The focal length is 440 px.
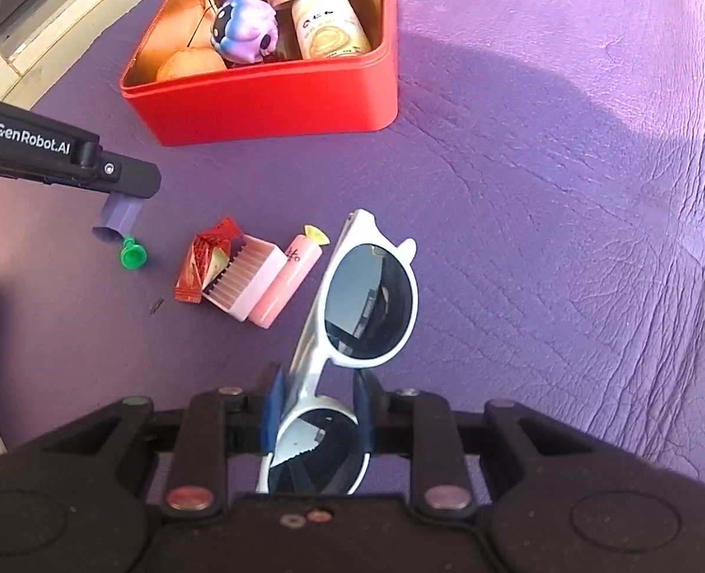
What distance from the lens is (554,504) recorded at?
55 millimetres

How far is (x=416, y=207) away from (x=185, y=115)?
0.158 m

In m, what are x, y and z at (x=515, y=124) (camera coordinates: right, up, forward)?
(0.104, 0.101, 0.251)

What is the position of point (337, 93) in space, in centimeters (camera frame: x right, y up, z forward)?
(-0.7, 11.0, 23.3)

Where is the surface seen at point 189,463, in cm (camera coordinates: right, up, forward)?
(-2.6, -3.0, 6.5)

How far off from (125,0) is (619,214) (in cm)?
61.1

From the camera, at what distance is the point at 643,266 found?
8.22 inches

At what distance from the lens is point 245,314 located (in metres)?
0.207

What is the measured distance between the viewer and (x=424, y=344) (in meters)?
0.212

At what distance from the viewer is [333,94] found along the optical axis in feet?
0.770

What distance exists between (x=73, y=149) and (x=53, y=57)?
49.1cm

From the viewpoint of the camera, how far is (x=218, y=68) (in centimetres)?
24.2

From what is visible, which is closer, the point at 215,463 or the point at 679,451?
the point at 215,463

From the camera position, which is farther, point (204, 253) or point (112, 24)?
point (112, 24)

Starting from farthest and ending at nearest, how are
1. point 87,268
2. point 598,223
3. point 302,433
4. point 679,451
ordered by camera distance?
point 87,268, point 598,223, point 679,451, point 302,433

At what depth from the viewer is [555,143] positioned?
0.795ft

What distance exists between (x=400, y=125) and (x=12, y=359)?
312 mm

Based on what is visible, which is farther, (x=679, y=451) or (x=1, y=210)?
(x=1, y=210)

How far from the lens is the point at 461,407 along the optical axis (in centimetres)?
19.9

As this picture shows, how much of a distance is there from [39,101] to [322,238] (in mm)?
382

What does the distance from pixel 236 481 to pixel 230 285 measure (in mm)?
95

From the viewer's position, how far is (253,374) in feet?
0.712

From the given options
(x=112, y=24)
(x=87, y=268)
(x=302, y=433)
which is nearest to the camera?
(x=302, y=433)
